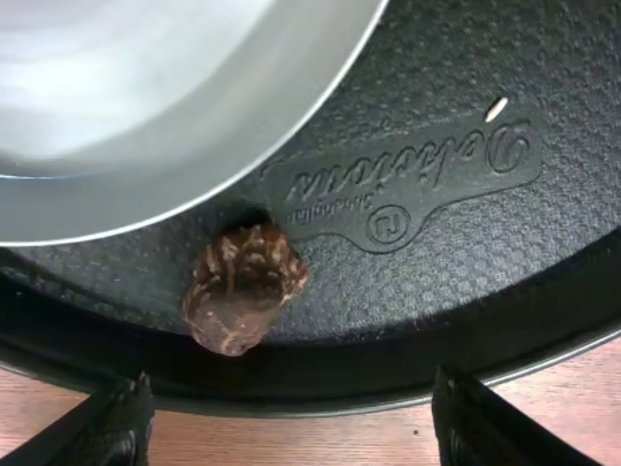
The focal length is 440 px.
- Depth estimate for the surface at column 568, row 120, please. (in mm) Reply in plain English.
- In camera coordinates, the surface at column 568, row 120 has a depth of 133 millimeters.
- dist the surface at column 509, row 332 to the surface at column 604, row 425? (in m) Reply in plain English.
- From the surface at column 509, row 332 to the surface at column 604, row 425 it is 0.096 meters.
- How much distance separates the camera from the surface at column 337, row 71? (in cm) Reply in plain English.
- The surface at column 337, row 71 appears at a camera distance of 10.1 centimeters.
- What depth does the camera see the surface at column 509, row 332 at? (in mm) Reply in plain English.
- The surface at column 509, row 332 appears at a camera distance of 155 millimeters.
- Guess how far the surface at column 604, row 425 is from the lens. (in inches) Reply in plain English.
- The surface at column 604, row 425 appears at a camera distance of 7.9 inches.
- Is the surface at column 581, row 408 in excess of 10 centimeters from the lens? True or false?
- True
